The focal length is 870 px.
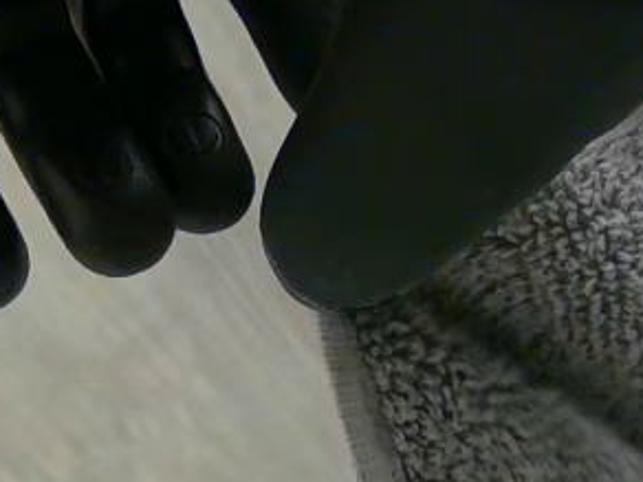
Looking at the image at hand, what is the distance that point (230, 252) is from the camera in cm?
76.4

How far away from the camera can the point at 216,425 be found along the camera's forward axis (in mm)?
753

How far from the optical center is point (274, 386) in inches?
30.57

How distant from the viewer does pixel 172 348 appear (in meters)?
0.739

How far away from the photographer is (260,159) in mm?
781

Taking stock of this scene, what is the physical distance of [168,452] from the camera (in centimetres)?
73.4

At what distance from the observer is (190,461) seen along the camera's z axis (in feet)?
2.434

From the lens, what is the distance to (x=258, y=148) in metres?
0.780

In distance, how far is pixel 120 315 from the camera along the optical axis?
2.366 ft
